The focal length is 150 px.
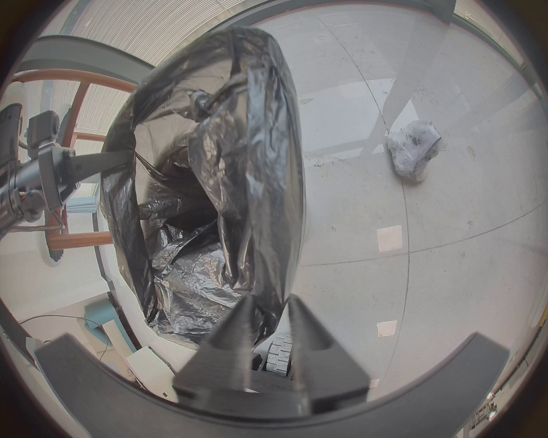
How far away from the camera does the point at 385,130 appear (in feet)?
0.786

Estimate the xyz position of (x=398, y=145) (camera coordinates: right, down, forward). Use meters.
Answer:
(0.241, -0.144, 0.211)

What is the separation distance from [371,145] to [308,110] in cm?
16.6

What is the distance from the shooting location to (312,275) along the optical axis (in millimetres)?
335

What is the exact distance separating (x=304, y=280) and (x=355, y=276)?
0.393 ft

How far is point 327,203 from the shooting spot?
0.308 metres

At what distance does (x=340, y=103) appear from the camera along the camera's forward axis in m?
0.268

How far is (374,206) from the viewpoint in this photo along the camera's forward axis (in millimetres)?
271

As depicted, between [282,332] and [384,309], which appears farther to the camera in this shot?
[282,332]

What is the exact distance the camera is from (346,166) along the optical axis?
0.284 meters

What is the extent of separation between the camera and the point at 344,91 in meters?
0.259

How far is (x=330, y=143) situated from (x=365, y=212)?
6.65 inches

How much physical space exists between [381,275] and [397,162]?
9.49 inches

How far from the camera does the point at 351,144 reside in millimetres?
274

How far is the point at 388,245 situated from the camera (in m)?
0.265

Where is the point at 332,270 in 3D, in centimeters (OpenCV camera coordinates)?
(13.6, 11.7, 31.7)

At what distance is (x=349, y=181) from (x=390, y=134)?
0.136 metres

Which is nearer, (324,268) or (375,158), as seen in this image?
(375,158)

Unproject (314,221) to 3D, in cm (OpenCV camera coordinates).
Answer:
(9.2, 0.4, 32.2)

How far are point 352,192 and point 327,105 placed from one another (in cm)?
21.5
